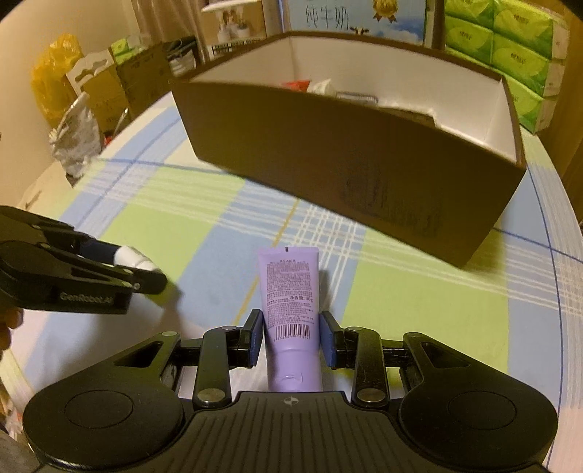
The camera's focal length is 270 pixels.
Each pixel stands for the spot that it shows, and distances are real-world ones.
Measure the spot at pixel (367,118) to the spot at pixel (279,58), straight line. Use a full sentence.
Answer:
The segment joining the spot at pixel (367,118) and the spot at pixel (279,58) has a length of 308 millimetres.
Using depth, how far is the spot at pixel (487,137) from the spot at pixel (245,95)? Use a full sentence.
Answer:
A straight line from the spot at pixel (487,137) to the spot at pixel (245,95) would be 329 millimetres long.
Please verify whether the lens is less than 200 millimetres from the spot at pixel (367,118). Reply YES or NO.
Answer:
YES
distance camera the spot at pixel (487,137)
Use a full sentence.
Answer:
The estimated depth of the spot at pixel (487,137) from the camera is 287 millimetres.
